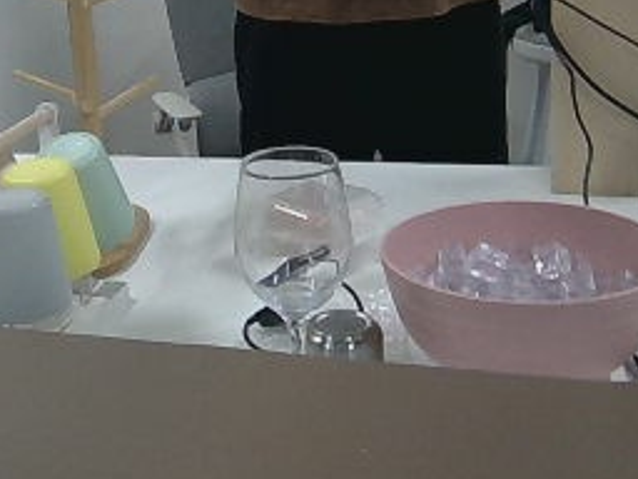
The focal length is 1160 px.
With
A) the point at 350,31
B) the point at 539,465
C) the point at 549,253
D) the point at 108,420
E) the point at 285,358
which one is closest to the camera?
the point at 539,465

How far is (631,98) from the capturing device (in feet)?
3.854

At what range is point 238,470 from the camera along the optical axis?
576 mm

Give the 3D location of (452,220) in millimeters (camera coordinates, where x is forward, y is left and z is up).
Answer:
(925, -101, 15)

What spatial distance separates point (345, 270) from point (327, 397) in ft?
0.435

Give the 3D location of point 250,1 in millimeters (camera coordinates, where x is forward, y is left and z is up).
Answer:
(1514, 88, 313)

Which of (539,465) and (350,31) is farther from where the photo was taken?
(350,31)

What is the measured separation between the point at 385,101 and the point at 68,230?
0.758 m

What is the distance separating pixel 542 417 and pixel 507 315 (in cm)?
15.3

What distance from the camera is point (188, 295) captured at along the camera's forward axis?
102.2cm

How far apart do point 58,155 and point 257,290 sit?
0.769 ft

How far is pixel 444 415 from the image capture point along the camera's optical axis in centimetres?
62.1

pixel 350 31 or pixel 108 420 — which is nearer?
pixel 108 420

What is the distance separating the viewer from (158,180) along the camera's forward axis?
1.326m

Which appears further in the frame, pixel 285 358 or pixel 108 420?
pixel 285 358

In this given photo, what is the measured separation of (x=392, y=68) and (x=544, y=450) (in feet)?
3.225

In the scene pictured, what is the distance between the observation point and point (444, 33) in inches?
59.37

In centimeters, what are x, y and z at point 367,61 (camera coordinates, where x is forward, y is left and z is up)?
(151.5, -6.3, 23.1)

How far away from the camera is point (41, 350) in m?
0.700

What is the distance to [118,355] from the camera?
27.18 inches

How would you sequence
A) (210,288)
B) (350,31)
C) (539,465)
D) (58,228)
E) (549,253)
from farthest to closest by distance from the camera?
(350,31), (210,288), (549,253), (58,228), (539,465)

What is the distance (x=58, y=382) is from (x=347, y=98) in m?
0.940

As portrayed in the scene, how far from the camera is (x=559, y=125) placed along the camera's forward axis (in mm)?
1205
